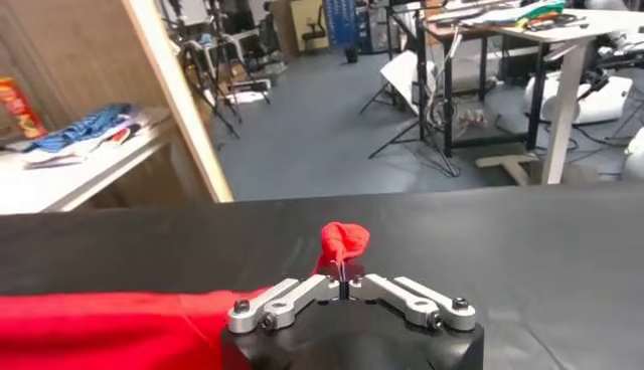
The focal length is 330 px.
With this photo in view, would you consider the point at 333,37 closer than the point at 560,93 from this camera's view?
No

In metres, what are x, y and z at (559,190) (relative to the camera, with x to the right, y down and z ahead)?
(0.275, 0.000, 0.383)

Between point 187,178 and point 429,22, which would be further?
point 429,22

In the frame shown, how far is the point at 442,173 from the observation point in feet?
6.45

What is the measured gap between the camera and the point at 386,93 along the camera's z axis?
11.522 ft

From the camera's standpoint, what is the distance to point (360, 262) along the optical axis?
34.5cm

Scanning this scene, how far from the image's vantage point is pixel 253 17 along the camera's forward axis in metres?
5.96

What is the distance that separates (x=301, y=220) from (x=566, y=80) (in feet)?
4.25

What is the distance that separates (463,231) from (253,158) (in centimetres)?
253.2

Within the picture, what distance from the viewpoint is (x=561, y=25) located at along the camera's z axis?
1.13 metres

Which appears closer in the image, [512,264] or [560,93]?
[512,264]

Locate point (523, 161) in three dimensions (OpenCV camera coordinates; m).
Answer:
(1.121, -0.162, 1.847)

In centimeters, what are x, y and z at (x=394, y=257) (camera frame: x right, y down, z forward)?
(7.3, 7.0, 34.3)

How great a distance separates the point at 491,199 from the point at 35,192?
0.91 meters

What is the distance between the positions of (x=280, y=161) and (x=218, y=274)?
225.4cm

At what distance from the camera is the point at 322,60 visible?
5908mm

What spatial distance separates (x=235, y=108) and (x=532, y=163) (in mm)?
3297

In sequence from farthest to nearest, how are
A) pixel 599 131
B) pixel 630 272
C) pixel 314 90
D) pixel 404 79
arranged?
pixel 314 90
pixel 404 79
pixel 599 131
pixel 630 272

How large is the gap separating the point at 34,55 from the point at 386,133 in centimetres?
212.5

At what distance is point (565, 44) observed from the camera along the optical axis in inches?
42.37

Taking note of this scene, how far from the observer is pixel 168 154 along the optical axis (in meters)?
1.14

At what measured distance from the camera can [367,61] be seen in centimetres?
511.9

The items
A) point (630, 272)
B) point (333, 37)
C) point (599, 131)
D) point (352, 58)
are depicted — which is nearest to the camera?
point (630, 272)
